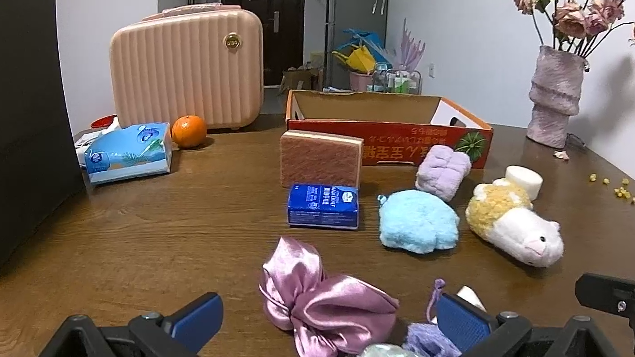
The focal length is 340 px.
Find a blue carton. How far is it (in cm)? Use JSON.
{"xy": [313, 205], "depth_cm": 34.8}
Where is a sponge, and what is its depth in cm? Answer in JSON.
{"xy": [311, 156], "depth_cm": 40.1}
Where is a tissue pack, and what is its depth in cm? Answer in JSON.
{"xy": [136, 150], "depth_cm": 42.4}
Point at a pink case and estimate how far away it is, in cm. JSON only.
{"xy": [189, 59], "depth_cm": 52.6}
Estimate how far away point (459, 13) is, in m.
1.440
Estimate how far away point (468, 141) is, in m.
0.490
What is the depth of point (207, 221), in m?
0.363
